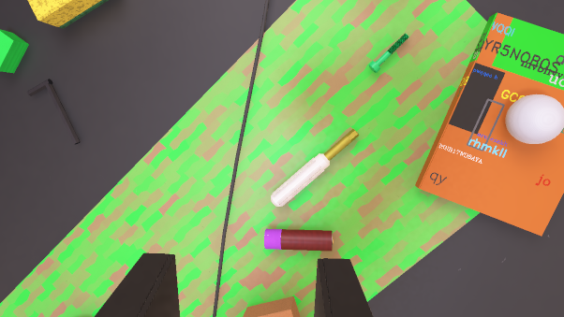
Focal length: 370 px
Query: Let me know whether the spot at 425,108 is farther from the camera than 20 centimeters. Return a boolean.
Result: true
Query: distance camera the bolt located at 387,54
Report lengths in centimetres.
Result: 35.9 centimeters
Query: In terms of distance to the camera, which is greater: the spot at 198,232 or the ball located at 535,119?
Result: the spot at 198,232
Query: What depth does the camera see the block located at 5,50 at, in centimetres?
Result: 40.4 centimeters
